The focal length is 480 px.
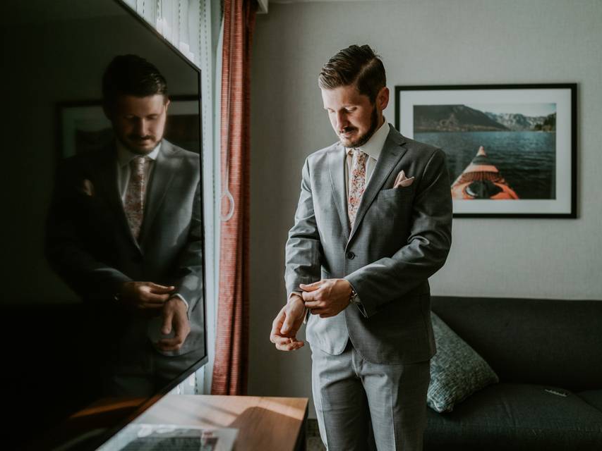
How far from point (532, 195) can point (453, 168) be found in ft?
1.55

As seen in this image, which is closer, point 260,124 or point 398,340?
point 398,340

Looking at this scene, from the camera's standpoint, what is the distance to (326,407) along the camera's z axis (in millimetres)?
1325

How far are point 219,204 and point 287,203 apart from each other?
54 centimetres

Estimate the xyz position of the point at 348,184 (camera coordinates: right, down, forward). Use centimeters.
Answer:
(14, -12, 137)

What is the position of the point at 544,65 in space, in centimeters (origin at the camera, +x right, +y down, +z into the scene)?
(139, -92, 267)

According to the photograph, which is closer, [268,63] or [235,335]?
[235,335]

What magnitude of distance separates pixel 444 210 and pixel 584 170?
1853mm

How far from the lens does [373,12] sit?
278 cm

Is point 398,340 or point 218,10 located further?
point 218,10

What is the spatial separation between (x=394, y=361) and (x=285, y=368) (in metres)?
1.73

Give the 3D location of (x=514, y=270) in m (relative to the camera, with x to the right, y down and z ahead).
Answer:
(1.23, 0.26, 2.71)

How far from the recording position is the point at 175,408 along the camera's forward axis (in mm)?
1465

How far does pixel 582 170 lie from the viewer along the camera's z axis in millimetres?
2667

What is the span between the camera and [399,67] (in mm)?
2767

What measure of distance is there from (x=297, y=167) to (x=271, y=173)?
16cm

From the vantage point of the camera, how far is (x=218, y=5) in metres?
2.41

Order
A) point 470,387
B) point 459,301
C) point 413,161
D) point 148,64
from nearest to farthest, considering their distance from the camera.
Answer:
1. point 148,64
2. point 413,161
3. point 470,387
4. point 459,301

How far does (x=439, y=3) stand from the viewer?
2.72 meters

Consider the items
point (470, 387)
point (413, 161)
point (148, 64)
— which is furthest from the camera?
point (470, 387)

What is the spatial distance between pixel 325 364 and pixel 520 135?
6.63 ft

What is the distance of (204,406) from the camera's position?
1.48m

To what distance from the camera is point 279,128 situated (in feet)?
9.38
